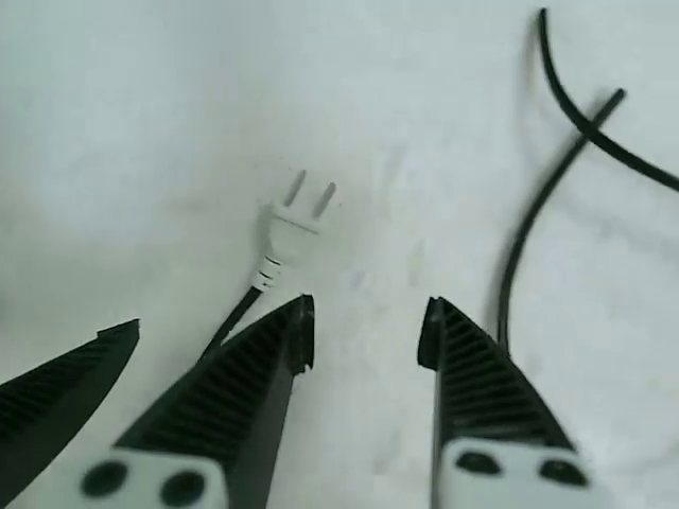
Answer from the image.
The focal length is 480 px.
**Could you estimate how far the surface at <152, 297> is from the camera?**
Roughly 20.2 cm from the viewpoint.

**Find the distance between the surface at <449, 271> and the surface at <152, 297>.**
I get 12.3 cm.

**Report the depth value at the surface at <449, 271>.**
Roughly 18.2 cm.

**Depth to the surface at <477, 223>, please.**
Somewhere near 18.2 cm.

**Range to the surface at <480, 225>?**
The camera is 18.2 cm from the surface at <480, 225>.

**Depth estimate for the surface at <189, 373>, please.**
Somewhere near 10.1 cm.

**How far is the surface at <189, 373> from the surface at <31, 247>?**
Straight line: 15.9 cm.

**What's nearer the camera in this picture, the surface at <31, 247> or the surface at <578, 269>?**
That's the surface at <578, 269>.

